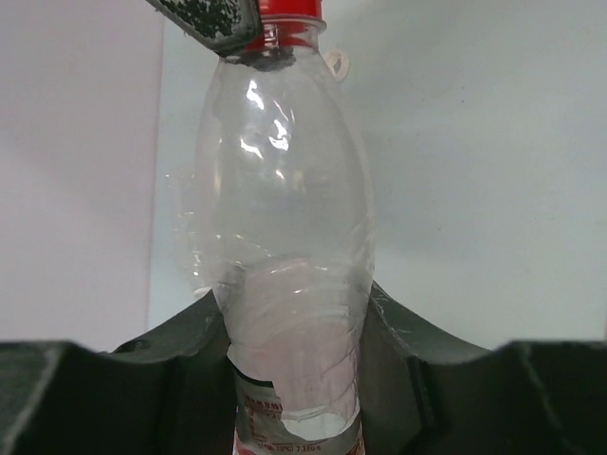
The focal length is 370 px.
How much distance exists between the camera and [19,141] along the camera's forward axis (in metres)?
0.58

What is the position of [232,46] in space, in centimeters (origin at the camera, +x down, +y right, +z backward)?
(-4.6, -1.8, -9.2)

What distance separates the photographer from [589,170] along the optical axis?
0.728ft

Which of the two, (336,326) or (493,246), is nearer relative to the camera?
(336,326)

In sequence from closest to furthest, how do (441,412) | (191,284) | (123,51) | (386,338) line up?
(441,412) < (386,338) < (191,284) < (123,51)

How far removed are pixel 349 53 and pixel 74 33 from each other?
52.7 cm

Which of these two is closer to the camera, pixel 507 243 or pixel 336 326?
pixel 336 326

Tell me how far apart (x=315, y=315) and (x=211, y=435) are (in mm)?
49

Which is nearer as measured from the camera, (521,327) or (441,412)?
(441,412)

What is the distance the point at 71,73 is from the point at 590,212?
73.9 centimetres

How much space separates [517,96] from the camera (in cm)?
25.2

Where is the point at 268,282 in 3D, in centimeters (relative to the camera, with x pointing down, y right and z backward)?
(1.7, -1.2, -11.7)

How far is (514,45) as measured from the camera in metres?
0.25

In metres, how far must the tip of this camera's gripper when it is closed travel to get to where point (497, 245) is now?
0.17

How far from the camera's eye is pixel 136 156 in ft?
2.30

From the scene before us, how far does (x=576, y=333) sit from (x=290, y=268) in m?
0.21

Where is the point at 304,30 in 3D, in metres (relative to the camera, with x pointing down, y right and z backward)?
(-0.056, -0.001, -0.103)

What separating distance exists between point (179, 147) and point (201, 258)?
208mm

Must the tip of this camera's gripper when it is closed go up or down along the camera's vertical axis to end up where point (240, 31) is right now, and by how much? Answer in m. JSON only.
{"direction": "up", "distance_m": 0.064}

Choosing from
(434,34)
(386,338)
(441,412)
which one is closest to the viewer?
(441,412)

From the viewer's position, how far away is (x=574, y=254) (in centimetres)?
22.7

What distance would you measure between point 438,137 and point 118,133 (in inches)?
23.63

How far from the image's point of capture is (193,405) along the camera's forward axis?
5.4 centimetres

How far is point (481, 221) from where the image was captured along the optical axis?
26.8 centimetres

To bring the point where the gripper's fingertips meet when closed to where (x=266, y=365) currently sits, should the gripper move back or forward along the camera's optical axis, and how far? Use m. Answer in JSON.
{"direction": "back", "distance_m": 0.045}

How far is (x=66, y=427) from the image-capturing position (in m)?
0.03

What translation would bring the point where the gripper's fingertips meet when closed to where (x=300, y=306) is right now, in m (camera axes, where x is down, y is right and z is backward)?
(0.005, 0.000, 0.038)
